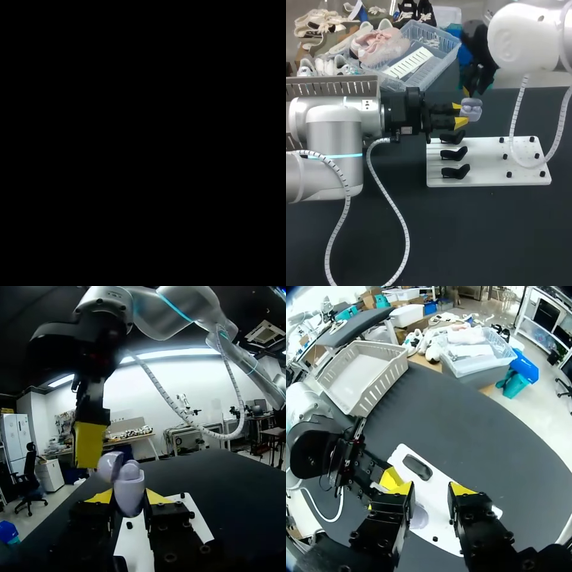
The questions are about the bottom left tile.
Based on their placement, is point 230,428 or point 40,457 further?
point 230,428

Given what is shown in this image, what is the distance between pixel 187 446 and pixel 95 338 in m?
3.163

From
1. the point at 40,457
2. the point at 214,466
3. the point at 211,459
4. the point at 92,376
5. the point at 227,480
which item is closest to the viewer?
the point at 92,376

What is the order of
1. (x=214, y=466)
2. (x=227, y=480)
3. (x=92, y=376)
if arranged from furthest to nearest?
(x=214, y=466) > (x=227, y=480) > (x=92, y=376)

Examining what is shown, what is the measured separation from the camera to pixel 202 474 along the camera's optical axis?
0.407m

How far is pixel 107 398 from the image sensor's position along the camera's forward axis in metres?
3.151

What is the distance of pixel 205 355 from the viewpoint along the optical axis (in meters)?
3.012

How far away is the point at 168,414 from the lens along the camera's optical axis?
3.091m

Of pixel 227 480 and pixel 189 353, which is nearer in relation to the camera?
pixel 227 480

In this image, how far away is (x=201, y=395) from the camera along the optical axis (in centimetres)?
303.5

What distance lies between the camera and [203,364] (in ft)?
9.994

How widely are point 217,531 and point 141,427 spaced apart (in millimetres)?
2871

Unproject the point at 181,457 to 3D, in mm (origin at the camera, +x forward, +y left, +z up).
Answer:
(647, -194, -138)

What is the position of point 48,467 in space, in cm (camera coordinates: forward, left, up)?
(204.3, 178.5, -71.1)

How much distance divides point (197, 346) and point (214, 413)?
1609mm

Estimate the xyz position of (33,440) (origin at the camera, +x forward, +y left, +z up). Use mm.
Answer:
(2591, 2758, -241)

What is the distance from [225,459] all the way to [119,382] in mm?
3089

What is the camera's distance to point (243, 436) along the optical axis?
3102mm

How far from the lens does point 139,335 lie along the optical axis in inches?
103.79

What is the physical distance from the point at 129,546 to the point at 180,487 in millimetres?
237

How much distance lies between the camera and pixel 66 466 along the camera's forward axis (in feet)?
9.056

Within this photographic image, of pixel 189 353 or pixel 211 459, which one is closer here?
pixel 211 459

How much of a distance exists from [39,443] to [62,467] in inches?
37.12
